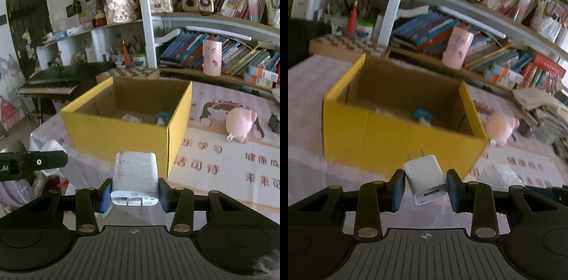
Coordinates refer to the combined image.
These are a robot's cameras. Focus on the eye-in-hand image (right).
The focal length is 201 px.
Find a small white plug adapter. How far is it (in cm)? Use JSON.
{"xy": [425, 179], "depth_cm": 13.4}
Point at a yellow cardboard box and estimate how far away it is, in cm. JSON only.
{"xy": [383, 138], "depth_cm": 27.2}
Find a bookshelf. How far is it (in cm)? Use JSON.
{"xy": [480, 28], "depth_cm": 77.2}
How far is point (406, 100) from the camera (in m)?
0.476
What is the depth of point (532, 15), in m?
0.708
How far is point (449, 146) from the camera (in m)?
0.282
